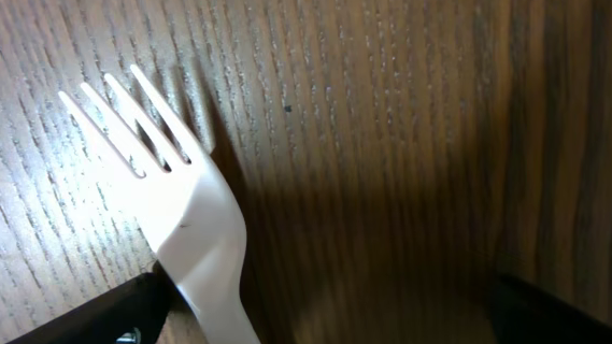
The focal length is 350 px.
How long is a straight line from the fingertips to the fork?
44 mm

